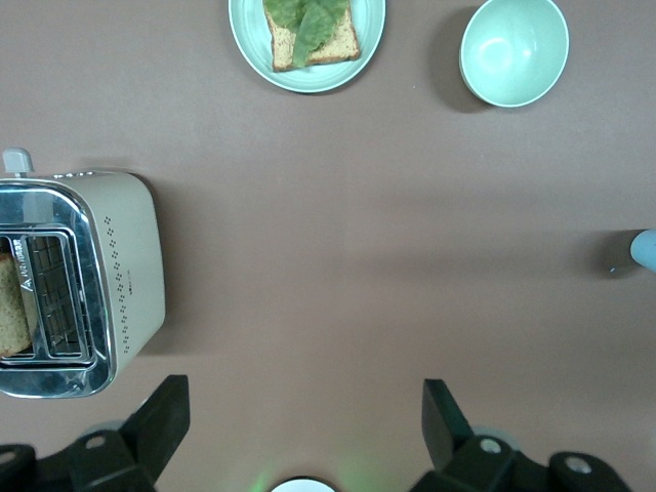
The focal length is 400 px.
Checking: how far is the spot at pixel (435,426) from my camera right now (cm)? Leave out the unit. 13
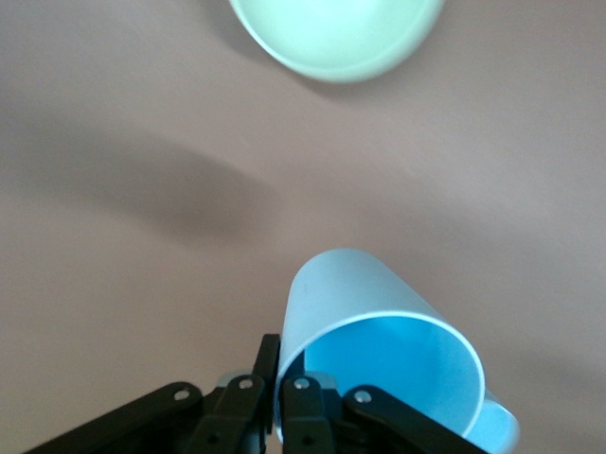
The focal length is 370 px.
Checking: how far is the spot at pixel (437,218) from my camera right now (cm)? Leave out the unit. 33
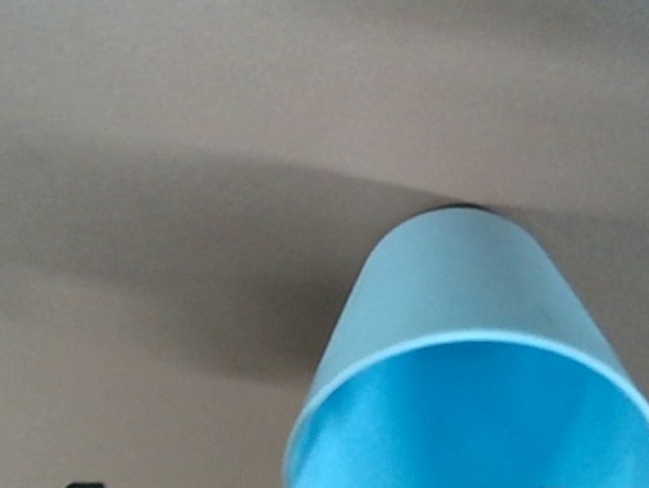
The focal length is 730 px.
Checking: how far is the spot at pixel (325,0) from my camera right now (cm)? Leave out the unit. 18
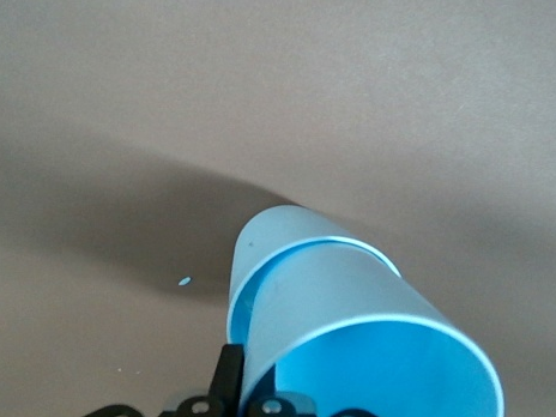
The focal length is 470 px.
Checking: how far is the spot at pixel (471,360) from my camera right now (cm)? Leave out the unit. 15
